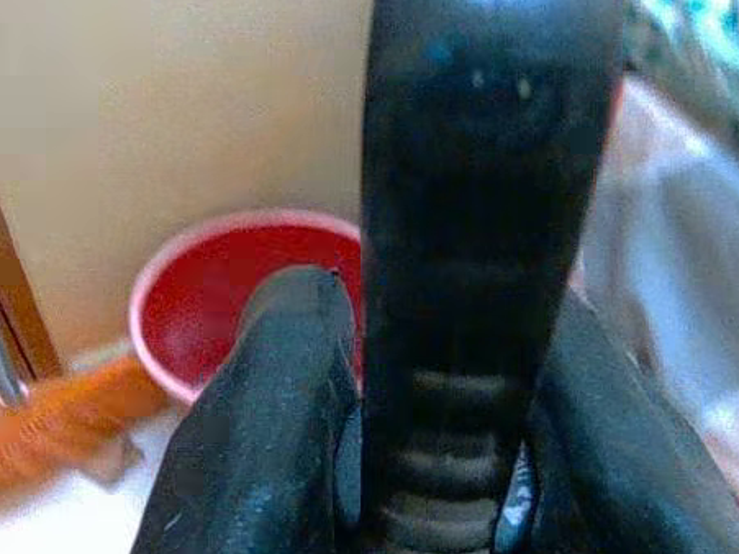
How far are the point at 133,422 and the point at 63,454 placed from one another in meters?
0.092

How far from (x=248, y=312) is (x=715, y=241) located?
54.1 cm

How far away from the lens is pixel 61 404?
827 mm

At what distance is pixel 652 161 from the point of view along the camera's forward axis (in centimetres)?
56.0

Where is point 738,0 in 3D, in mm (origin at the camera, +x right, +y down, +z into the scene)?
(268, -201, 480)

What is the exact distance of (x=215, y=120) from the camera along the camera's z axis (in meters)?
0.714

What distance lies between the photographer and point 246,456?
0.191 ft

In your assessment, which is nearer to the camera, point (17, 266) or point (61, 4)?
point (61, 4)

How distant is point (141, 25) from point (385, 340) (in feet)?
2.044

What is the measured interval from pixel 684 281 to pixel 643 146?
118 mm

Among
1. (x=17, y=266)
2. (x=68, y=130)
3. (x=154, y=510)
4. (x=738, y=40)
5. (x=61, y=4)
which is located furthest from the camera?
(x=17, y=266)

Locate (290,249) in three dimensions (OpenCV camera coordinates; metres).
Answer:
(-0.098, -0.035, 0.836)

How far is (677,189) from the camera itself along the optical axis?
54.9cm

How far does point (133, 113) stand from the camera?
2.166 feet

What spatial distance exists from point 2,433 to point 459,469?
0.904 metres

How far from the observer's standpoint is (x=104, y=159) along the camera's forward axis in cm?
68.3

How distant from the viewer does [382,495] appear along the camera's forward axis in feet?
0.222

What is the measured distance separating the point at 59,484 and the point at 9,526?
0.227 ft

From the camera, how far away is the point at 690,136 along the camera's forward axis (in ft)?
1.761

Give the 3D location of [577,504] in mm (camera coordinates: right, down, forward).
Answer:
(19, 20, 62)

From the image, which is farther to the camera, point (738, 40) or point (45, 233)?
point (45, 233)

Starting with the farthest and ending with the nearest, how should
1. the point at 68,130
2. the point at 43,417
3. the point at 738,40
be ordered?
the point at 43,417, the point at 68,130, the point at 738,40

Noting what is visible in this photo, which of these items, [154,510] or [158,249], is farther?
[158,249]
